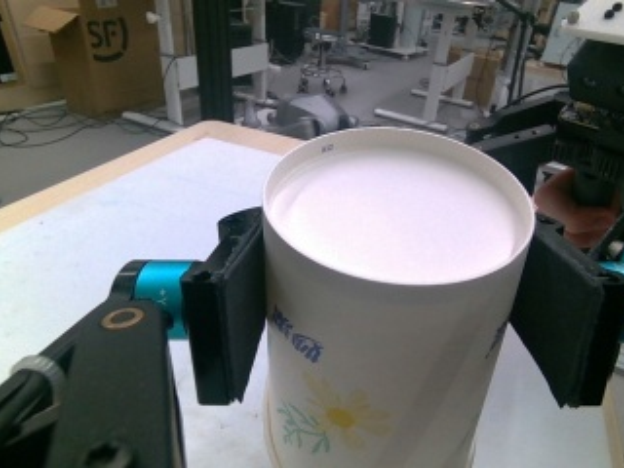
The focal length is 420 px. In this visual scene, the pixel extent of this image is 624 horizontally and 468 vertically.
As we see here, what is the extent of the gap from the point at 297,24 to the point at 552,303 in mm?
4317

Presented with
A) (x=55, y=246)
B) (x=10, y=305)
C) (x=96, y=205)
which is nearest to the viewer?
(x=10, y=305)

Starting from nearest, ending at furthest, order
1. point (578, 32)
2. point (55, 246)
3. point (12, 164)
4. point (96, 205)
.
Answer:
1. point (578, 32)
2. point (55, 246)
3. point (96, 205)
4. point (12, 164)

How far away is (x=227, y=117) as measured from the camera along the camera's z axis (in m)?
1.430

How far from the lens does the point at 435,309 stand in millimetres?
72

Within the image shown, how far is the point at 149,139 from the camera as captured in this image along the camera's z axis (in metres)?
2.220

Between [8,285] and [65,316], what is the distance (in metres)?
0.063

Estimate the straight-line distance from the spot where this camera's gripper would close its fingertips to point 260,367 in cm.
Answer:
20.1

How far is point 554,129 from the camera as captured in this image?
0.223 meters

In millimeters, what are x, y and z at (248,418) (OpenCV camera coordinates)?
(-37, 110, 256)

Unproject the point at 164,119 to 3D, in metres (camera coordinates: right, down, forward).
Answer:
(-0.794, -0.622, 2.374)

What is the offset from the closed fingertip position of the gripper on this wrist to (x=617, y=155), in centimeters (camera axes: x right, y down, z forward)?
(13.8, -4.8, 9.2)

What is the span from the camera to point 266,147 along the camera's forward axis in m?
0.626

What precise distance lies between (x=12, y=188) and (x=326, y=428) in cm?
203.0

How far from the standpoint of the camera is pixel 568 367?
2.93 inches

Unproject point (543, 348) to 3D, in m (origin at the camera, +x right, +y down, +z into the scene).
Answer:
(0.047, 0.023, 0.082)

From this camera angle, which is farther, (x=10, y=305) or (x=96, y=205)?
(x=96, y=205)

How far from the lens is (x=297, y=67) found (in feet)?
12.491

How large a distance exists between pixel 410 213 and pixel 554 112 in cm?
20.0

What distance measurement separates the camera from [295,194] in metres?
0.093

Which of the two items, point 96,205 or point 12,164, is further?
point 12,164

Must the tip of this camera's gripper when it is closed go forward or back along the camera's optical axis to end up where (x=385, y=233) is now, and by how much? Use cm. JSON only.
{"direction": "back", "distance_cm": 2.9}

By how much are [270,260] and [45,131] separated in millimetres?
2565

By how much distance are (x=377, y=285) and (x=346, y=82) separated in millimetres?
3647

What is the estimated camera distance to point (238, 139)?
25.73 inches

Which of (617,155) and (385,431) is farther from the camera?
(617,155)

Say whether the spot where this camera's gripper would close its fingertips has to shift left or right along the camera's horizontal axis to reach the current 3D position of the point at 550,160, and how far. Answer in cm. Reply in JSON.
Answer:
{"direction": "right", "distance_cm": 11.6}
